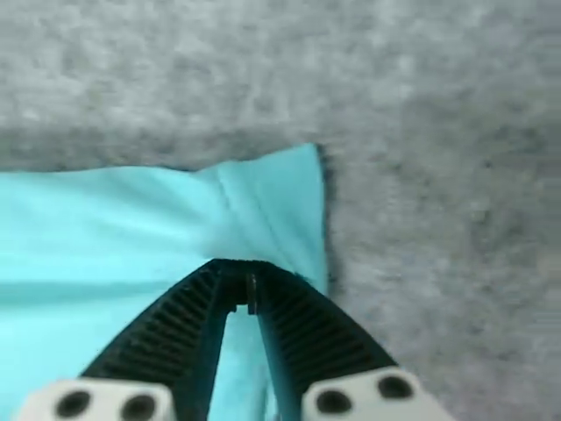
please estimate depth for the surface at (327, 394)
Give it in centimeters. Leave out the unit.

7.6

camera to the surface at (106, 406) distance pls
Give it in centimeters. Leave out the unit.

7.2

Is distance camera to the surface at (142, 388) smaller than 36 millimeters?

No.

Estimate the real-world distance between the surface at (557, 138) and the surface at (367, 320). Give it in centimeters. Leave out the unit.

7.7

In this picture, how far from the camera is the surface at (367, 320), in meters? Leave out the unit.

0.136

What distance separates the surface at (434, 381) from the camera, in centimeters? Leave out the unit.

14.8

